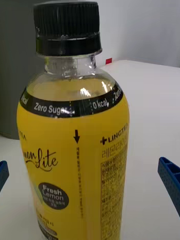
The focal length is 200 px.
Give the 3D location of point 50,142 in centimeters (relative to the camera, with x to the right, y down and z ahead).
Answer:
(-1.8, 1.0, 9.2)

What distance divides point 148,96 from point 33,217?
381 millimetres

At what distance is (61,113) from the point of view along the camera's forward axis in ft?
0.291

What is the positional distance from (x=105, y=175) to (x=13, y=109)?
25.4 cm

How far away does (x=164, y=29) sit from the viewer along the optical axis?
108.0 centimetres

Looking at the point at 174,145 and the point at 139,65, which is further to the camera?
the point at 139,65

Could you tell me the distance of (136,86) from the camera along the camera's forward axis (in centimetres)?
55.9

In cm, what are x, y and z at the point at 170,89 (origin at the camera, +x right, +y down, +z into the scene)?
(21.3, -8.3, 53.9)

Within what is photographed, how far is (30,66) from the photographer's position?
0.282m

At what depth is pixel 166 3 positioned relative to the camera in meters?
1.000

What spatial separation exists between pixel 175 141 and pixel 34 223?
24.6 cm

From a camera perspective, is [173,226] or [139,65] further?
[139,65]

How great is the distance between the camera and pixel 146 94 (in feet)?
1.693

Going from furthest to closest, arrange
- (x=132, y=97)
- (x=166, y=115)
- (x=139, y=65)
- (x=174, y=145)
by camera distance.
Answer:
(x=139, y=65) → (x=132, y=97) → (x=166, y=115) → (x=174, y=145)

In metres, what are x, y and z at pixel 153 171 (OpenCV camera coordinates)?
(0.086, 0.070, 0.283)

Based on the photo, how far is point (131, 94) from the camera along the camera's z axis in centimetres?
51.4

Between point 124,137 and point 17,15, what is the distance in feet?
0.717

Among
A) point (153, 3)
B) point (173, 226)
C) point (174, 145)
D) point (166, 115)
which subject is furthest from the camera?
point (153, 3)

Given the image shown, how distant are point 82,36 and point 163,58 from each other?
123.7cm

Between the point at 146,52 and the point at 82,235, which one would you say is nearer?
the point at 82,235

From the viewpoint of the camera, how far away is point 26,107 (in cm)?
9.7

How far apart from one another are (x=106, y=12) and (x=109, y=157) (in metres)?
0.667

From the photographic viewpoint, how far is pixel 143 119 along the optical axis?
407mm
